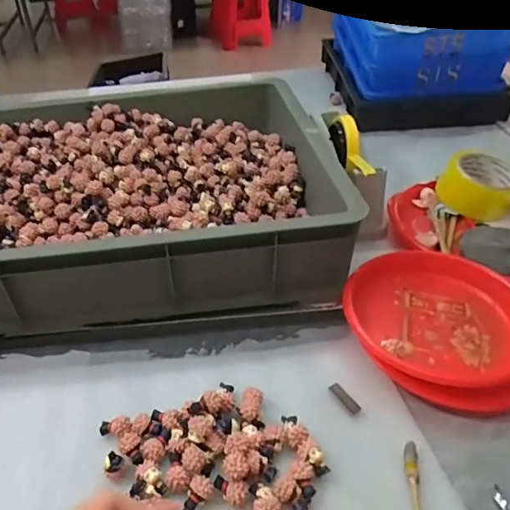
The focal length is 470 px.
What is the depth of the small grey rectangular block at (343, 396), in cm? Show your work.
Endpoints: (331, 384), (358, 413)
True size ≈ 3.7 cm
Apparent size = √((358 − 331)² + (413 − 384)²) = 40 px
Distance from the camera = focal length × true size ÷ apparent size = 470 × 3.7 ÷ 40 = 43.5 cm
